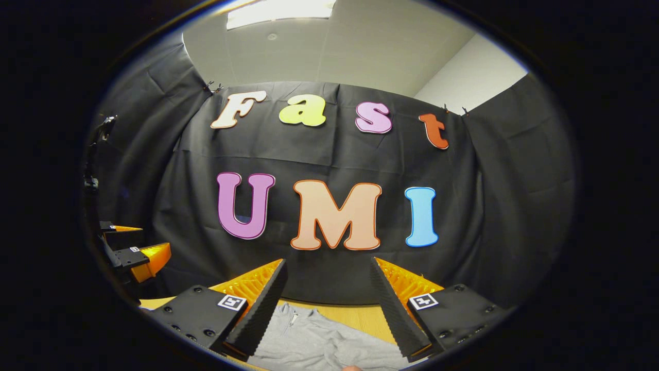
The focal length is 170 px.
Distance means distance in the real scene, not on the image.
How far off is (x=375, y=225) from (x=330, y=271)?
293 millimetres

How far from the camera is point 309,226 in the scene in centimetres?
66.0

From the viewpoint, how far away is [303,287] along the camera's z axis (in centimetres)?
60.7

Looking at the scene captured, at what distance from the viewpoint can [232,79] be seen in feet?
6.055

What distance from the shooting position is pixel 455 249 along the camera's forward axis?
23.28 inches

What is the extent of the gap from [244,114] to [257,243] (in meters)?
0.713

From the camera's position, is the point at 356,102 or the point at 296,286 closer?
the point at 296,286

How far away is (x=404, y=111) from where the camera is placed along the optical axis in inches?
34.53

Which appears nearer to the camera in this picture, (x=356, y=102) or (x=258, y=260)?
(x=258, y=260)

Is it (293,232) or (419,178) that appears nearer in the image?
(293,232)

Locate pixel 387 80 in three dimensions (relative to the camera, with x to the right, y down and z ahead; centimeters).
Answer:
(95.5, -205.3, 203.6)

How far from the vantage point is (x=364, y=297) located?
578mm

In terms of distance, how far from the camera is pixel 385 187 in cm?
72.0

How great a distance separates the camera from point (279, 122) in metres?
0.719

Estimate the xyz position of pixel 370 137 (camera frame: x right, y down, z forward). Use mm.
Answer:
(212, -305, 800)

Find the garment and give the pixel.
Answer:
(319,340)

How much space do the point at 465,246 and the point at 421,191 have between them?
42.9cm

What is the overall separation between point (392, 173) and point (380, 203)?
0.582 ft
